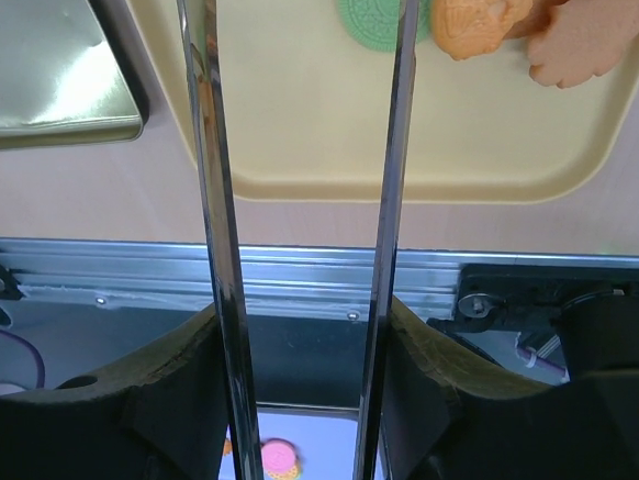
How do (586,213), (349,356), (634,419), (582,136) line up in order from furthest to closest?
(349,356), (586,213), (582,136), (634,419)

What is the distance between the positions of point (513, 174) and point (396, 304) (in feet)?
0.51

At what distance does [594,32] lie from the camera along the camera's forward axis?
0.17 m

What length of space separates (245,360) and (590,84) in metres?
0.20

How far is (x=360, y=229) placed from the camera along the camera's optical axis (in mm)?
294

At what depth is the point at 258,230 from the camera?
31.0 centimetres

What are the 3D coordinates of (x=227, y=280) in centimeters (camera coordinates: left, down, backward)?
(2.2, 1.0, -10.4)

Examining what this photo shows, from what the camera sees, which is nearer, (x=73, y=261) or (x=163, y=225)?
(x=163, y=225)

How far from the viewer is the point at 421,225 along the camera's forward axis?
28.3 cm

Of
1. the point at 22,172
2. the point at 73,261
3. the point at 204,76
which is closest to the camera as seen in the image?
the point at 204,76

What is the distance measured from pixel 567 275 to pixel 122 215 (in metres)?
0.32

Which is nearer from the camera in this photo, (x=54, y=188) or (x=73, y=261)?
(x=54, y=188)

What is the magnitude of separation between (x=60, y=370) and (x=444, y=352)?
2.006ft

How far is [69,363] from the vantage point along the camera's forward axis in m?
0.54

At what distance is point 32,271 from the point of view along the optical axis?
401mm

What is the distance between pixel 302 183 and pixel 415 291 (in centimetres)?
13.3

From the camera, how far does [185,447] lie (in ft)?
0.27

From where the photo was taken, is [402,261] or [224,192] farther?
[402,261]

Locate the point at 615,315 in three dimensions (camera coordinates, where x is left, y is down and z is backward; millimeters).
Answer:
(-186, 48, -268)

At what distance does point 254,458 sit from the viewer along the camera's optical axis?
0.12 meters

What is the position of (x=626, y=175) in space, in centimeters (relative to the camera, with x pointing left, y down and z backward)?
(-16.7, -3.5, -23.3)

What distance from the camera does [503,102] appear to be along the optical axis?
210 millimetres

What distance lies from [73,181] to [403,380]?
11.53 inches
